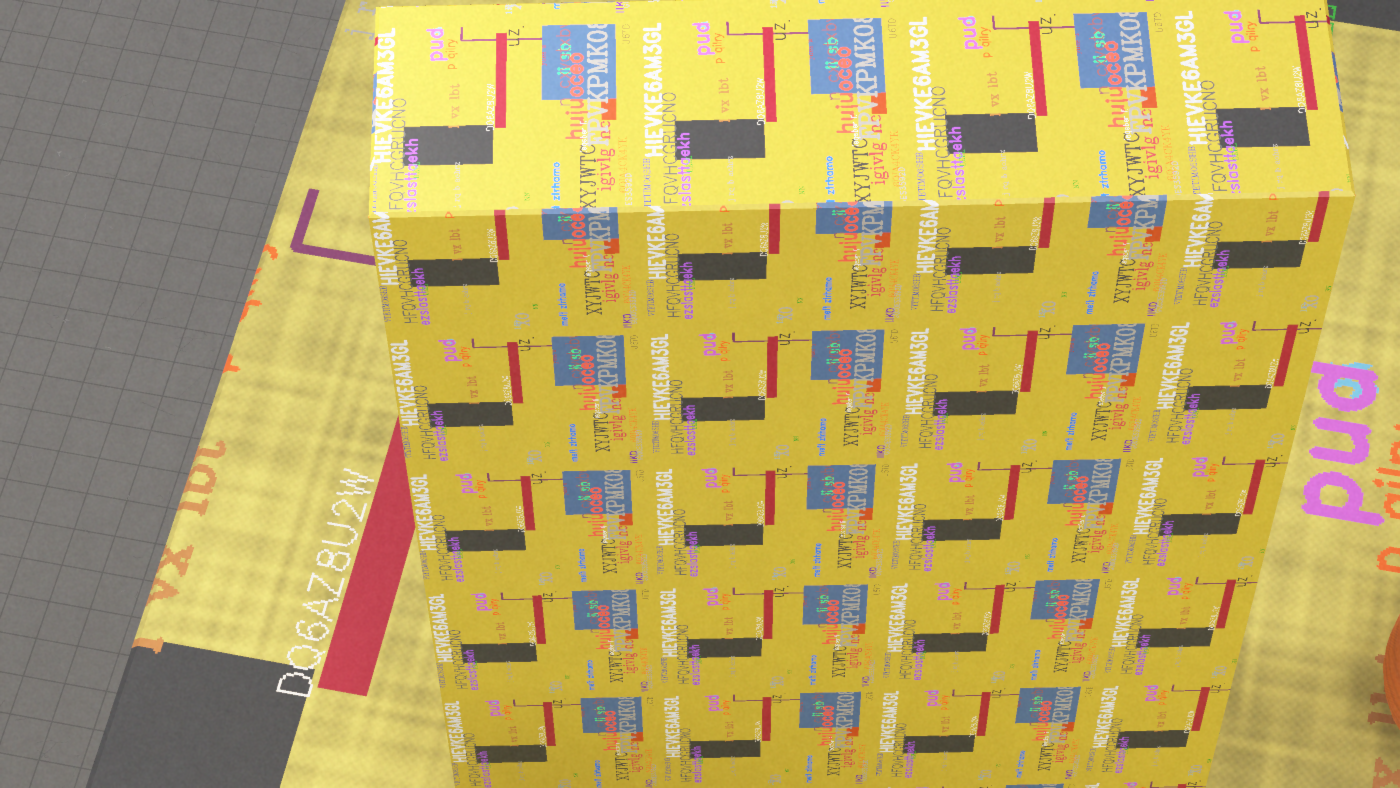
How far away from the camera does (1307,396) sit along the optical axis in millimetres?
998

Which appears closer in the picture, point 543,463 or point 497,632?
point 543,463

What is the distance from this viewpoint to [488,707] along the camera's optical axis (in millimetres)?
870

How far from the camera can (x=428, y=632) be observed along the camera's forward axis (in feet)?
3.15

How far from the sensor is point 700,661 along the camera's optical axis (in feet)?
2.80

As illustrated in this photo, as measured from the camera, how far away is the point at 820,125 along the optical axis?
2.309 ft

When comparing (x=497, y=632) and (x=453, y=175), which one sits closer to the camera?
(x=453, y=175)

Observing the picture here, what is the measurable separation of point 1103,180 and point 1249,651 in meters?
0.29

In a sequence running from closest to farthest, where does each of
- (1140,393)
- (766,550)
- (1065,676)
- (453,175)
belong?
(453,175), (1140,393), (766,550), (1065,676)

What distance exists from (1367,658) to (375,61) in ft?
1.21

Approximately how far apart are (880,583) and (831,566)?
0.01 metres

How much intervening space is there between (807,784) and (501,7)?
10.59 inches

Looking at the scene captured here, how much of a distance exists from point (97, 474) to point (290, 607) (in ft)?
2.51

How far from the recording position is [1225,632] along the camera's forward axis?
0.84 meters

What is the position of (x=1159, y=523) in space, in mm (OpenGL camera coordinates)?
(103, -29, -801)

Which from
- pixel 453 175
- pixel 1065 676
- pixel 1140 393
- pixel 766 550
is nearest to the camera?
pixel 453 175

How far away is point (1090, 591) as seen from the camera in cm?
82.7

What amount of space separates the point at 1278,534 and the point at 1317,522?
0.038 ft

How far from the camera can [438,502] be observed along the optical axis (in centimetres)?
78.6

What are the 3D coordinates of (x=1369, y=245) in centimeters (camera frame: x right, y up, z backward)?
(19.3, 4.3, -102.5)

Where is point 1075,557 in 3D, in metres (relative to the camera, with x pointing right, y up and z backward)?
(0.086, -0.037, -0.813)

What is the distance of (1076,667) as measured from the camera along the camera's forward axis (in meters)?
0.86
